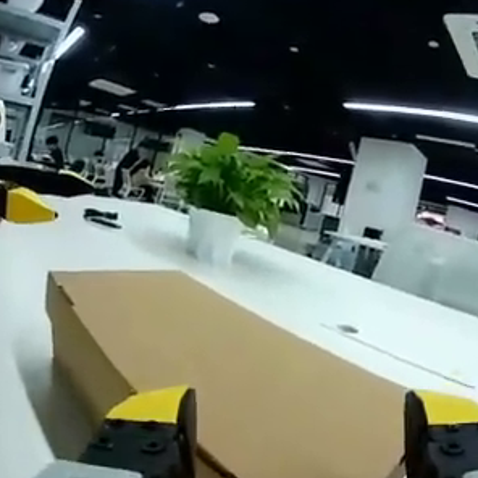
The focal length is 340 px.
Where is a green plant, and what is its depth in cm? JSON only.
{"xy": [223, 178], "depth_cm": 81.1}
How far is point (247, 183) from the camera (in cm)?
83.4
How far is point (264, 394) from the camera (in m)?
0.172
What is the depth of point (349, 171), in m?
5.748
